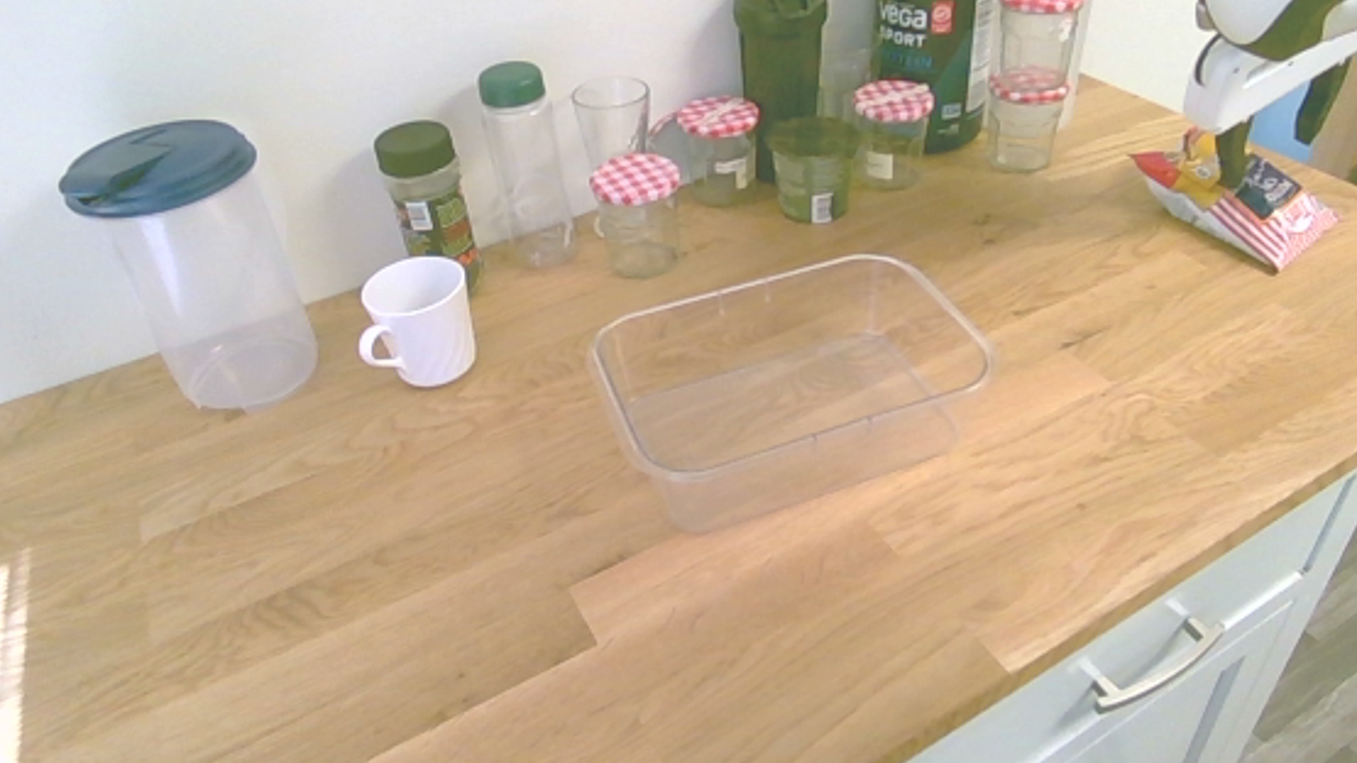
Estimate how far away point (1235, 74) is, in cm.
75.9
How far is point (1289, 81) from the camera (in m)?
0.80
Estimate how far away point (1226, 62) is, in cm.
75.5
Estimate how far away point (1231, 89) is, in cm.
76.9
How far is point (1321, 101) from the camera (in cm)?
86.1
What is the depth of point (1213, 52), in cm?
75.5
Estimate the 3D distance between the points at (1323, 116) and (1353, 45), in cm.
8.0
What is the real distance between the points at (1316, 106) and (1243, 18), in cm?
30.9
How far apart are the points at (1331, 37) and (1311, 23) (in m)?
0.04
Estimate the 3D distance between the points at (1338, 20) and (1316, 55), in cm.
20.6
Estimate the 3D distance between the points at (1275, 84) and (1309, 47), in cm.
17.7
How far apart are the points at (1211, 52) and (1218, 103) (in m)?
0.04
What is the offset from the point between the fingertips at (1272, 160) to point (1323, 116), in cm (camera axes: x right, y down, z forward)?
3.0, -3.5, -2.7
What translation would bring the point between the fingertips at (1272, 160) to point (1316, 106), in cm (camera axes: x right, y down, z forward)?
2.5, -4.4, -2.5
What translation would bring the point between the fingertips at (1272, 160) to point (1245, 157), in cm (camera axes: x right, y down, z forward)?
-4.8, 0.4, -4.2
